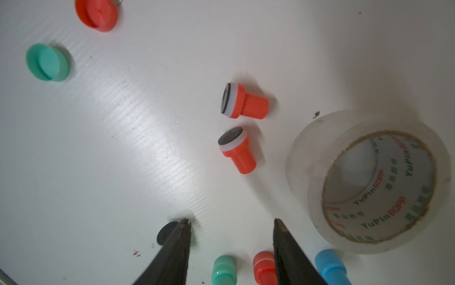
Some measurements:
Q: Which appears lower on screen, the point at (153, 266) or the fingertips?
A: the point at (153, 266)
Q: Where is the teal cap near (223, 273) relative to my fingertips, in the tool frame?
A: left: 9 mm, down: 94 mm and forward: 24 mm
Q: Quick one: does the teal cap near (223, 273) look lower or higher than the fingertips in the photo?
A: lower
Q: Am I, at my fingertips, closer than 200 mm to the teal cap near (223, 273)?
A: yes
